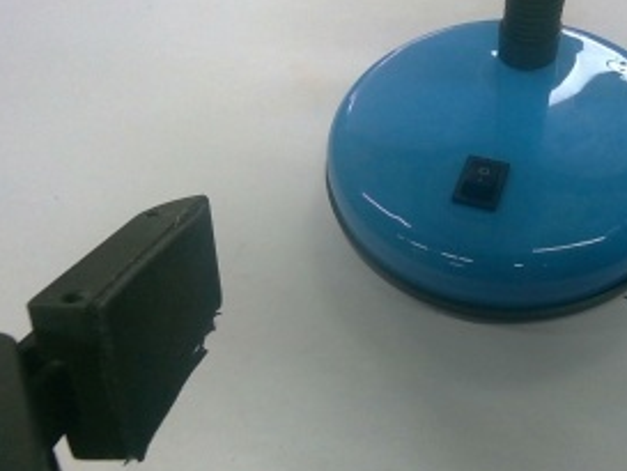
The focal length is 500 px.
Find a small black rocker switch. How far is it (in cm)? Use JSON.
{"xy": [481, 182], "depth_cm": 17.1}
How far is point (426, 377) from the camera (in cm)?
16.0
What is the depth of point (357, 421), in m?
0.154
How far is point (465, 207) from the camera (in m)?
0.168
